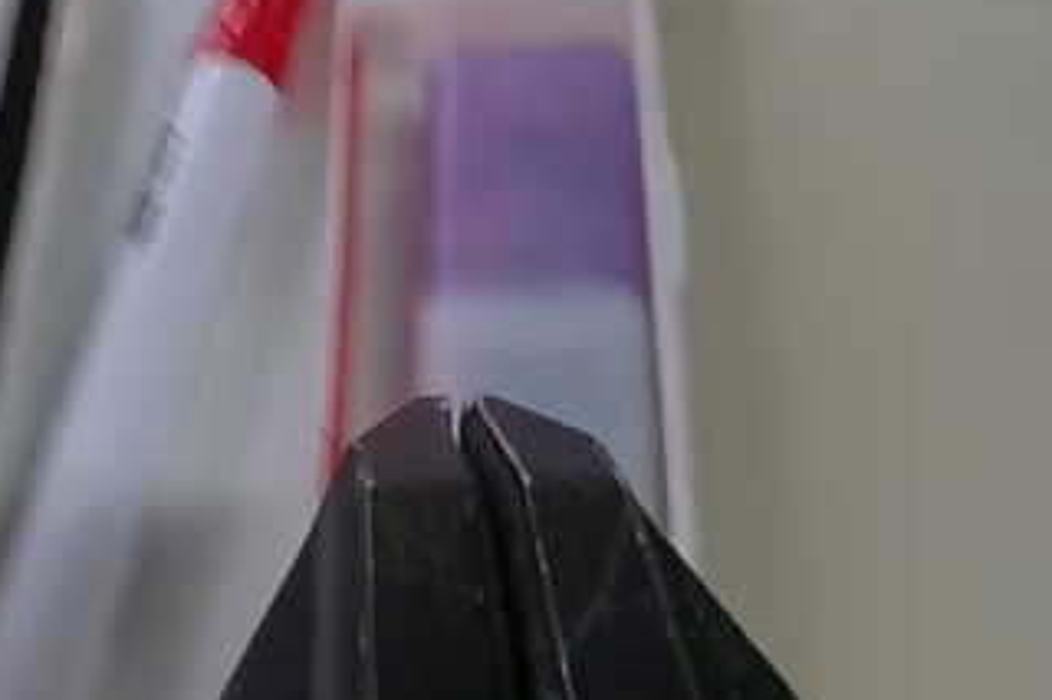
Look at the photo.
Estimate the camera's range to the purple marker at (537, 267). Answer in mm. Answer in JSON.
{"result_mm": 143}
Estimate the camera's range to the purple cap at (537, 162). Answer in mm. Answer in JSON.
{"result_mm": 150}
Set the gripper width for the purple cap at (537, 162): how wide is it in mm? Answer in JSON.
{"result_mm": 24}
